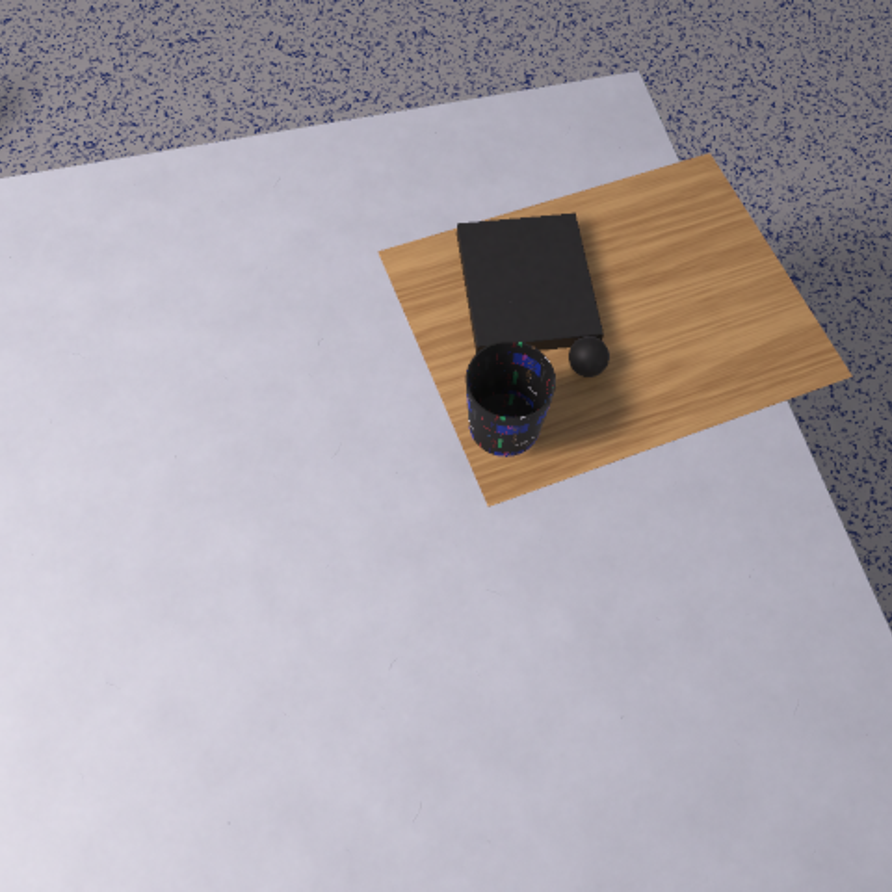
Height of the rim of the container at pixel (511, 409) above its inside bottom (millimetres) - 92 millimetres
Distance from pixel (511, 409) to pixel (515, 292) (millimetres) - 134 millimetres
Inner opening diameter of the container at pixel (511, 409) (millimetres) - 82 millimetres
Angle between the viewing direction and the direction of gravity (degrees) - 26 degrees
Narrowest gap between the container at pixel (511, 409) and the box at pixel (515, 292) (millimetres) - 44 millimetres
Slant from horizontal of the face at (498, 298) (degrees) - 0 degrees
